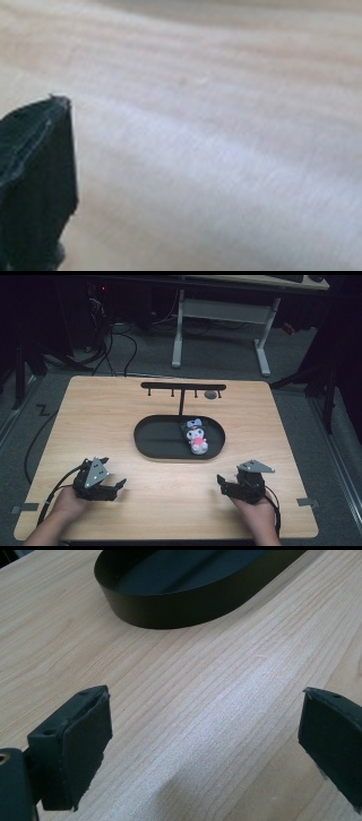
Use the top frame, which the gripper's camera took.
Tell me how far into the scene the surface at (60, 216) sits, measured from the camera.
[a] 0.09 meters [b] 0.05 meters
[a] 0.09 meters
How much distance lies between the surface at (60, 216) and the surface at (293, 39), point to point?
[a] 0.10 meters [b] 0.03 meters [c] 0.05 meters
[a] 0.10 meters
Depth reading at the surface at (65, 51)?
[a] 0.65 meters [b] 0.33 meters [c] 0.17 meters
[c] 0.17 meters
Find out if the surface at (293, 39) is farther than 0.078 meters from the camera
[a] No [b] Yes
[b] Yes
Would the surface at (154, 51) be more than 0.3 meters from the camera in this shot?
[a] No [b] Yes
[a] No
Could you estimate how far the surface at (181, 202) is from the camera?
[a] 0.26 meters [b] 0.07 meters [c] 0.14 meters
[c] 0.14 meters
